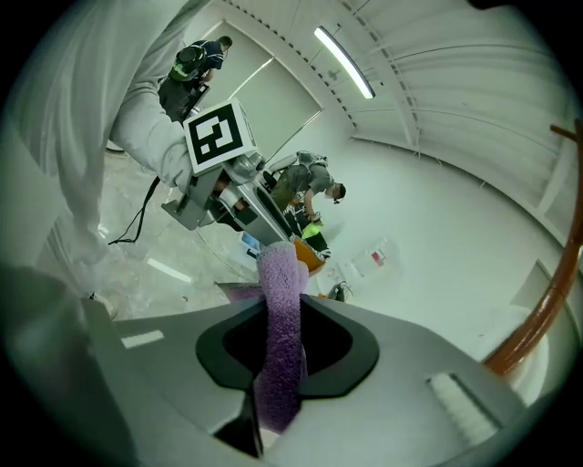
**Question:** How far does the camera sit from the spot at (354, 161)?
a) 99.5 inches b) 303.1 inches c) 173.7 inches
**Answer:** a) 99.5 inches

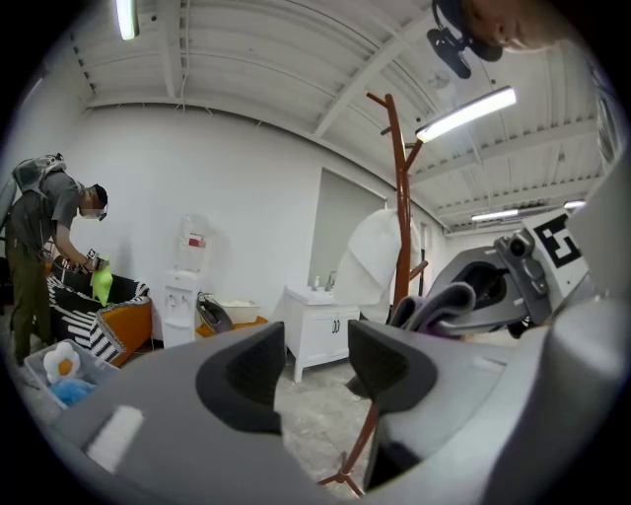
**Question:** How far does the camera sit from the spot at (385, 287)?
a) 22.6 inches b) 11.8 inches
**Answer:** b) 11.8 inches

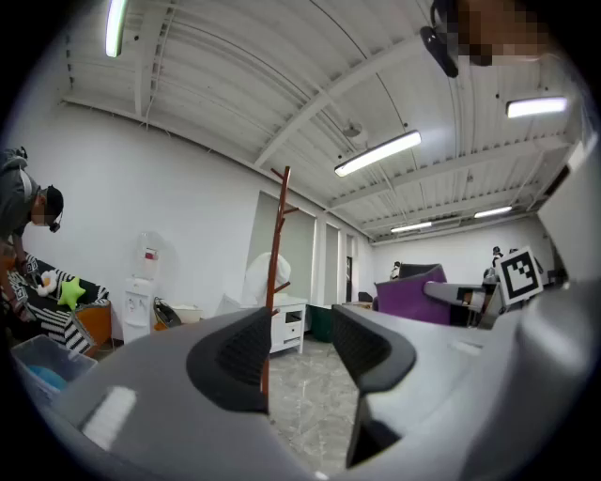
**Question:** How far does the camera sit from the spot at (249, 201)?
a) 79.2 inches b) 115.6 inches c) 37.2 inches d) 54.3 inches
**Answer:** a) 79.2 inches

